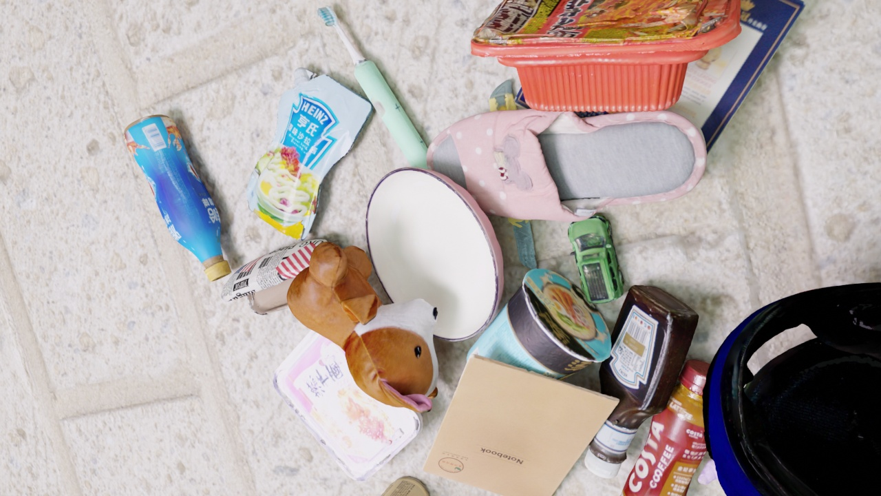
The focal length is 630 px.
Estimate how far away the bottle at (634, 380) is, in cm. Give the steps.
Opposite edges: (667, 291), (602, 477)
Real size ≈ 19.4 cm
Apparent size = sqrt((667 - 602)^2 + (477 - 291)^2) = 197 px
Depth = focal length * real size / apparent size = 630 * 19.4 / 197 = 62.0 cm
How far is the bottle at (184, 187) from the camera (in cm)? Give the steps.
Opposite edges: (143, 118), (222, 278)
Real size ≈ 22.8 cm
Apparent size = sqrt((222 - 143)^2 + (278 - 118)^2) = 178 px
Depth = focal length * real size / apparent size = 630 * 22.8 / 178 = 80.7 cm
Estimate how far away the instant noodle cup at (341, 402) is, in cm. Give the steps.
Opposite edges: (285, 358), (395, 455)
Real size ≈ 17.7 cm
Apparent size = sqrt((395 - 285)^2 + (455 - 358)^2) = 147 px
Depth = focal length * real size / apparent size = 630 * 17.7 / 147 = 75.9 cm
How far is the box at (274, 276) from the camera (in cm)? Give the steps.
Opposite edges: (224, 283), (326, 241)
Real size ≈ 13.3 cm
Apparent size = sqrt((326 - 224)^2 + (283 - 241)^2) = 110 px
Depth = focal length * real size / apparent size = 630 * 13.3 / 110 = 76.2 cm
